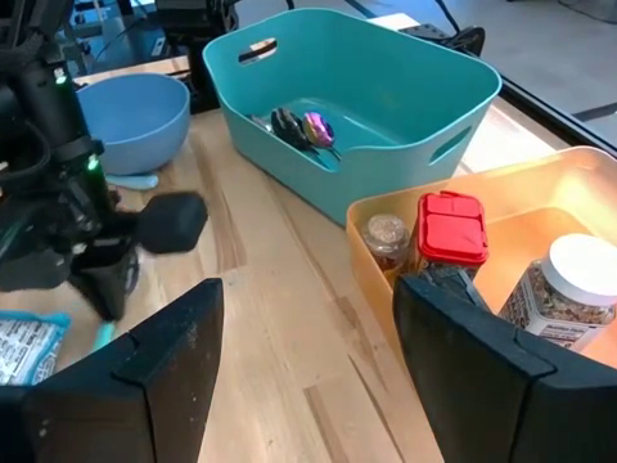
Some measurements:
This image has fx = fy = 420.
Before I do anything, I need to know how wide the red-capped jar at 450,243 is. In cm, please. Round it.
Answer: 5 cm
For the white-lidded jar at 572,284 and the red-capped jar at 450,243, which is farther from the camera?
Answer: the red-capped jar
